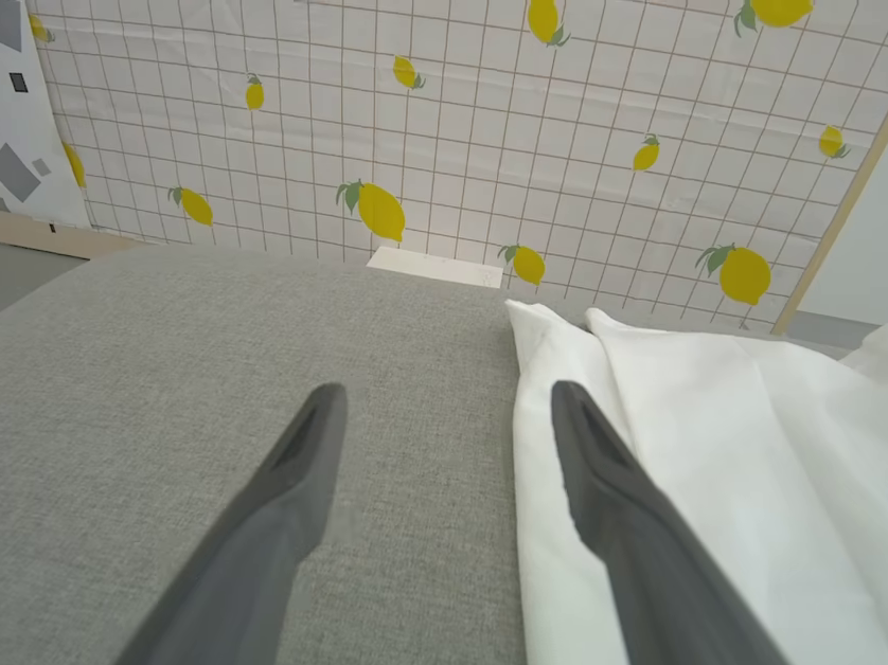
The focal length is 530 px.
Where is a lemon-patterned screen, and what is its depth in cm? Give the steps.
Pixel: (441, 127)
Opposite edges: (85, 166), (871, 166)
Apparent size = 871 − 85 = 786 px
Real size ≈ 120.8 cm
Depth = focal length × real size / apparent size = 530 × 120.8 / 786 = 81.5 cm
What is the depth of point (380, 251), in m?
0.87
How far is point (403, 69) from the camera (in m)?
0.72
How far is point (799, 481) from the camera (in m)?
0.22
